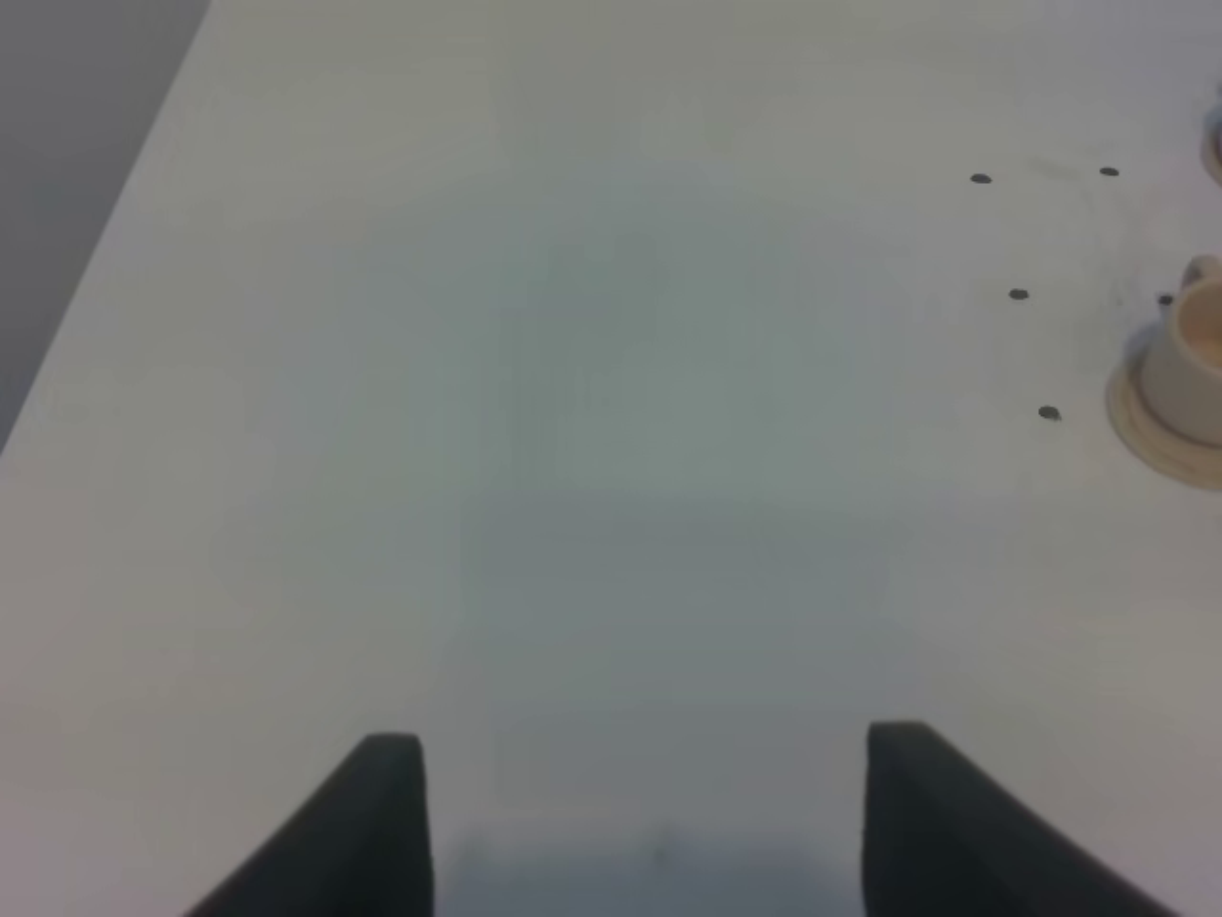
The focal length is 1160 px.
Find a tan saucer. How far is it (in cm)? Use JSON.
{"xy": [1186, 459], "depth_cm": 39.4}
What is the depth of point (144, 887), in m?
0.321
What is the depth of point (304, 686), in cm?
35.6
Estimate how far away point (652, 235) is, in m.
0.469
